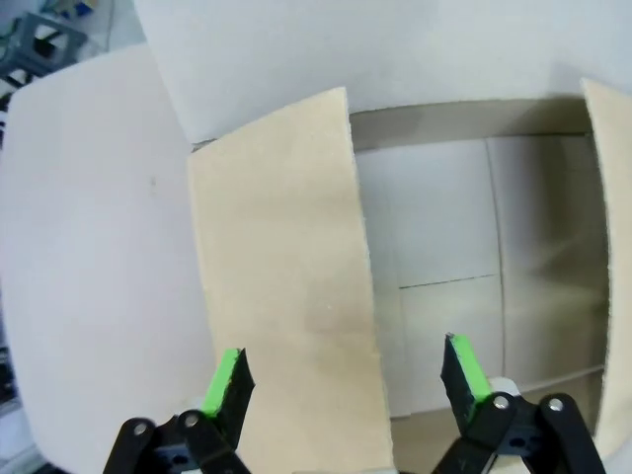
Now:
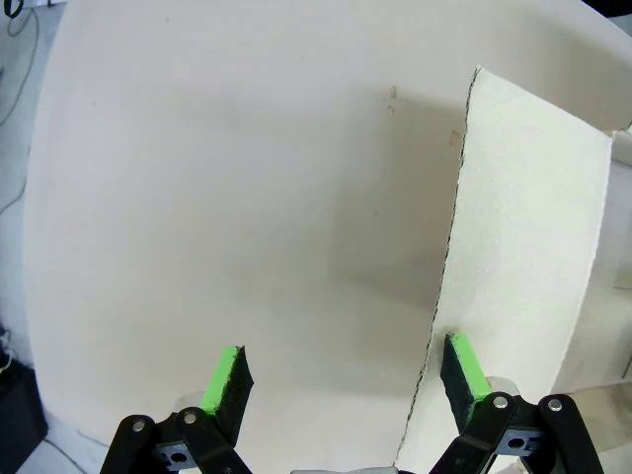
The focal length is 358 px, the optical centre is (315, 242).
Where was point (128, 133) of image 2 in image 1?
[37, 247]
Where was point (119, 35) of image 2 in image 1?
[23, 184]
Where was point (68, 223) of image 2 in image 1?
[21, 309]
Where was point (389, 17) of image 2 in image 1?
[145, 121]
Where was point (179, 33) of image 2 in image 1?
[48, 176]
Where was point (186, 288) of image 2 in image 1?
[80, 343]
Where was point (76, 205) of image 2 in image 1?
[22, 297]
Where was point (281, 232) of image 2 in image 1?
[115, 295]
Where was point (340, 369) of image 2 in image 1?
[180, 396]
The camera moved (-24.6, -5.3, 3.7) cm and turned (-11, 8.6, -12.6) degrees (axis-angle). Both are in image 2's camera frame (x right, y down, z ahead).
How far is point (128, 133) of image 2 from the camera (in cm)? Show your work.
Match in image 1: (37, 247)
Lens distortion: too large to triangulate
Estimated depth ≈ 26.1 cm
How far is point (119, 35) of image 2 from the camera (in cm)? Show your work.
Match in image 1: (23, 184)
Lens distortion: too large to triangulate
Estimated depth ≈ 24.2 cm
